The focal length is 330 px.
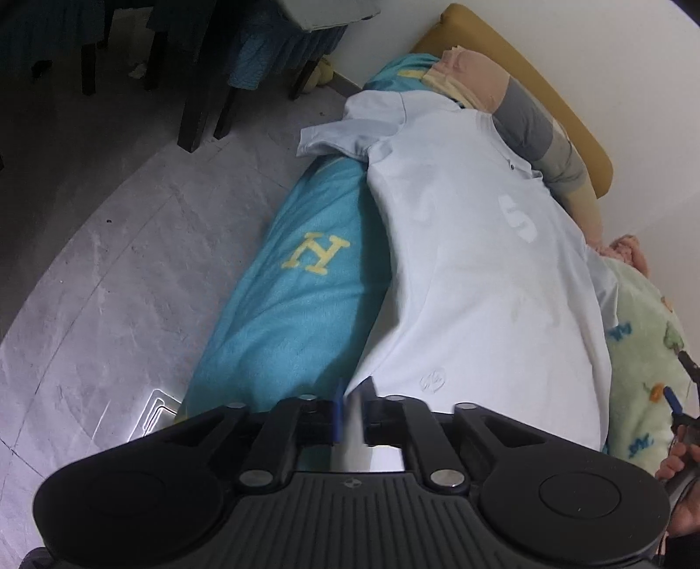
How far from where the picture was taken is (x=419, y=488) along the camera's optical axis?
0.183ft

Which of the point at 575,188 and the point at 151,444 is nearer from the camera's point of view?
the point at 151,444

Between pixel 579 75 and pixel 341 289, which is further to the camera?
pixel 579 75

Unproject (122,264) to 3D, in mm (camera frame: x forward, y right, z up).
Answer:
(470, -427, 59)

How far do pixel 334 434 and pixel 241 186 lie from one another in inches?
27.56

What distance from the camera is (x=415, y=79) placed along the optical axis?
19.72 inches

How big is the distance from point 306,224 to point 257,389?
0.15m

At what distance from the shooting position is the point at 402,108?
0.39 metres

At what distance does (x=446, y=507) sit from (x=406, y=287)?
0.18 metres

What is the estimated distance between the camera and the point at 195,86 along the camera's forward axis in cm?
49.3

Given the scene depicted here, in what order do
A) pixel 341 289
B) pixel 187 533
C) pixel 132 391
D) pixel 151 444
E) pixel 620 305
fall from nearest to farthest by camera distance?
1. pixel 187 533
2. pixel 151 444
3. pixel 341 289
4. pixel 132 391
5. pixel 620 305

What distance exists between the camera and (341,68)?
925mm

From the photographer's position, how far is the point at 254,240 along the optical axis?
0.65 metres

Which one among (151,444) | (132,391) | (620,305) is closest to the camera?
(151,444)

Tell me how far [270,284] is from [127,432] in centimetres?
40.0

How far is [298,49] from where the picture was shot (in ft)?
1.96

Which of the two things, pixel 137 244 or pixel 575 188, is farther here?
pixel 575 188

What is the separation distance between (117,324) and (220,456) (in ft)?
1.71

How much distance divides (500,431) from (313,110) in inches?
42.62

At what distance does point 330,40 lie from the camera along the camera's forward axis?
66.4cm

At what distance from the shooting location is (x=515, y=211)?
0.41 metres

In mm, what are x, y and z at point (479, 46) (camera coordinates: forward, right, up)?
(634, 325, 677)

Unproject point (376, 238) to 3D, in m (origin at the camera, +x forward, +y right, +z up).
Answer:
(0.261, 0.015, 0.048)
